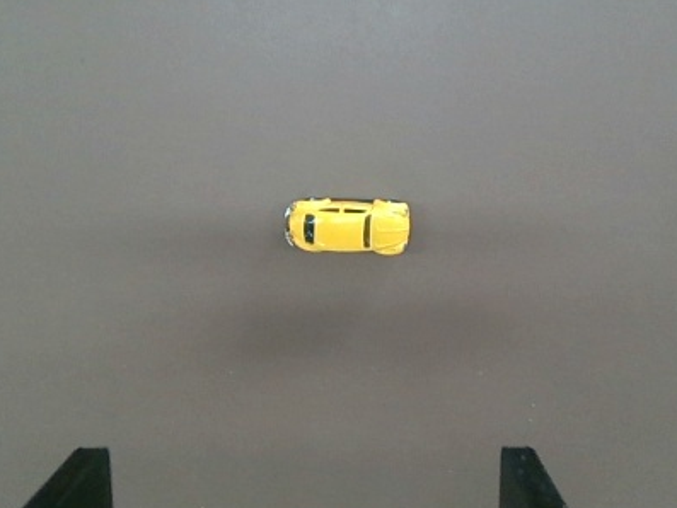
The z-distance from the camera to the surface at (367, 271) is six hundred seven millimetres.
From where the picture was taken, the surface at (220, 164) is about five hundred eighty-six millimetres away.
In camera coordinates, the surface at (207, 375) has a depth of six hundred thirty-eight millimetres.
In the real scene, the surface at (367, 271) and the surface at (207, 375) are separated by one hundred eighty-three millimetres, point to point.
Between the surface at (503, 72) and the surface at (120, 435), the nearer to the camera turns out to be the surface at (503, 72).
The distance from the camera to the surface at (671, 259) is five hundred ninety-four millimetres.
